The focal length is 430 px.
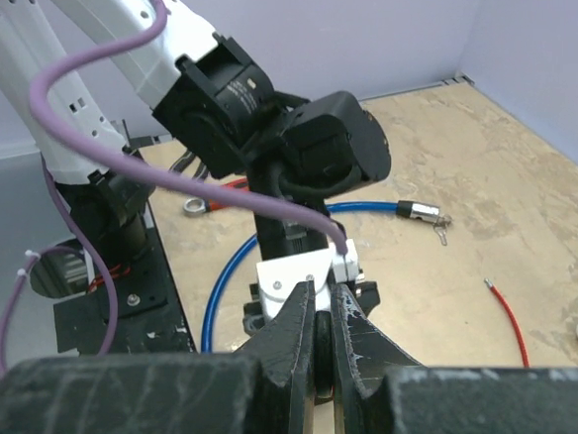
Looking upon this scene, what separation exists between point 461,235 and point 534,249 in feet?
0.348

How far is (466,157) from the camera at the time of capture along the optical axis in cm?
73.1

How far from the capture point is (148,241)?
1.853 feet

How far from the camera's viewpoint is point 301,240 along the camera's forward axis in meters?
0.337

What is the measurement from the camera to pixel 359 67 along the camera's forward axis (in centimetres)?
87.4

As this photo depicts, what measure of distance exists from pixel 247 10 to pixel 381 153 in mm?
517

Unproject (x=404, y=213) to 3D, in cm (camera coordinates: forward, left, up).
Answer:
(61.6, -16.9, 0.5)

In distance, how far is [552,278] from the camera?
546 mm

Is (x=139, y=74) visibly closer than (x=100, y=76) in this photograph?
Yes

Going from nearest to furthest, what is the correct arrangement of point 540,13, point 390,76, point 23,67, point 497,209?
1. point 23,67
2. point 497,209
3. point 540,13
4. point 390,76

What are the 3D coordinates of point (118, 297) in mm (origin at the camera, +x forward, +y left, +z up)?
(509, 194, -92)

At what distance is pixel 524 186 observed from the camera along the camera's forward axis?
67.9 centimetres

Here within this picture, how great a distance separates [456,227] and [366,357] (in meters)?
0.580

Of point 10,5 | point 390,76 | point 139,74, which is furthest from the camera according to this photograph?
point 390,76

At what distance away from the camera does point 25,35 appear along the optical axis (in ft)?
1.207

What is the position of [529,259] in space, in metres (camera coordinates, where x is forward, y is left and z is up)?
(0.570, -0.338, -0.059)

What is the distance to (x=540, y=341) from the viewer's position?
0.482 meters

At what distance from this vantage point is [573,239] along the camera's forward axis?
598 mm

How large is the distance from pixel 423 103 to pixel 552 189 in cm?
30.6

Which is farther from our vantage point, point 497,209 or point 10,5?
point 497,209

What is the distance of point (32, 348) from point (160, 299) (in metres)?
0.133

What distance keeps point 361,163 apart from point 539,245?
43.8 centimetres
